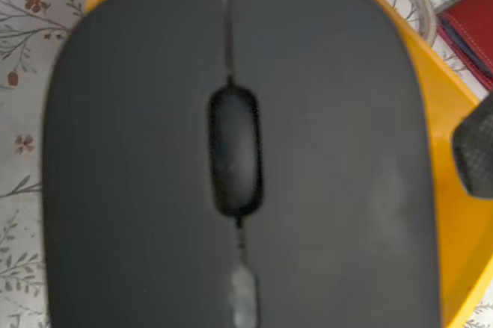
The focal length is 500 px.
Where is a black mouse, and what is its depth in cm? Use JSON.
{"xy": [239, 212], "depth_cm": 6.6}
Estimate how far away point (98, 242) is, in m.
0.07
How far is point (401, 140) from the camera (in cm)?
6.7
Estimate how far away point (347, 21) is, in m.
0.07
